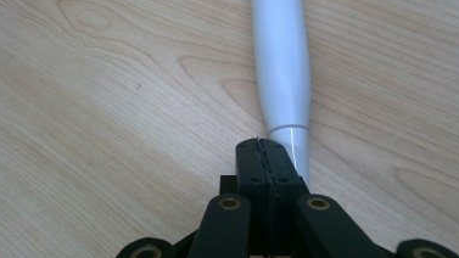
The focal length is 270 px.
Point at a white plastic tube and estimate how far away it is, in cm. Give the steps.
Position in the image: (281, 59)
Edges: (260, 92), (309, 88)
Size in pixels = sqrt((309 - 260)^2 + (92 - 88)^2) = 49 px
Actual size ≈ 2.2 cm
Distance = focal length * actual size / size in pixels = 270 * 2.2 / 49 = 12.1 cm
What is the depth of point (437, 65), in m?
0.126
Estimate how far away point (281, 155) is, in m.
0.090
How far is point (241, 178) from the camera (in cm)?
7.9
